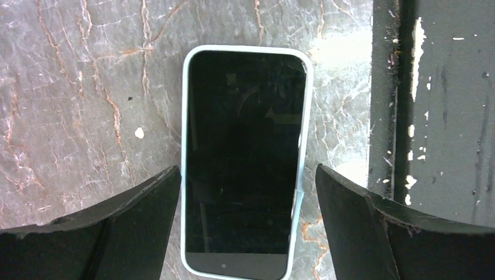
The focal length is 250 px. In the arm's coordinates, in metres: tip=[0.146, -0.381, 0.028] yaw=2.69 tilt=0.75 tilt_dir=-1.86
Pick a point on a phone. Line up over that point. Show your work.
Phone: at (248, 83)
Where the gripper would land: (250, 168)
Error right in the picture ≈ -0.001 m
Error up in the picture ≈ 0.053 m
Picture right, in the arm's axes = (cos(yaw), sin(yaw)) = (cos(2.69), sin(2.69)) = (-0.900, 0.436)
Picture up, in the arm's axes = (-sin(yaw), cos(yaw)) = (-0.436, -0.900)
Move = error right · picture right + error up · picture up = -0.001 · (-0.900, 0.436) + 0.053 · (-0.436, -0.900) = (-0.022, -0.048) m
Goal = tip + move = (0.146, -0.381) + (-0.022, -0.048) = (0.124, -0.429) m
Distance to move = √((-0.022)² + (-0.048)²) = 0.053 m
Already lined up (within 0.02 m)? 0.053 ≥ 0.02, so no
